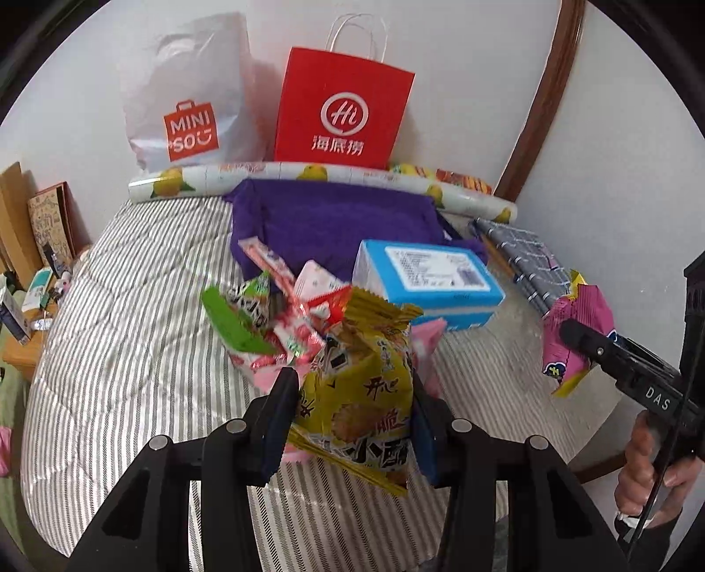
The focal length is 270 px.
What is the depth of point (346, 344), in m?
0.098
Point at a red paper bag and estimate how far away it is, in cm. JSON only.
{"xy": [341, 106], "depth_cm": 38.0}
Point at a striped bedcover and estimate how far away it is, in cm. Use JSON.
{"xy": [133, 364], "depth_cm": 18.3}
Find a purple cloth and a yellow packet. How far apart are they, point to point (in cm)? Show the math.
Purple cloth: at (317, 221), depth ≈ 39.2 cm
Yellow packet: at (353, 416), depth ≈ 9.2 cm
Gap in the image plane ≈ 17.2 cm
Depth gap = 39.2 - 9.2 = 30.0 cm
Total distance = sqrt(gap in the image plane^2 + depth gap^2) = sqrt(17.2^2 + 30.0^2) = 34.6 cm
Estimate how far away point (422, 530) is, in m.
0.148
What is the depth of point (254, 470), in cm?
6.1
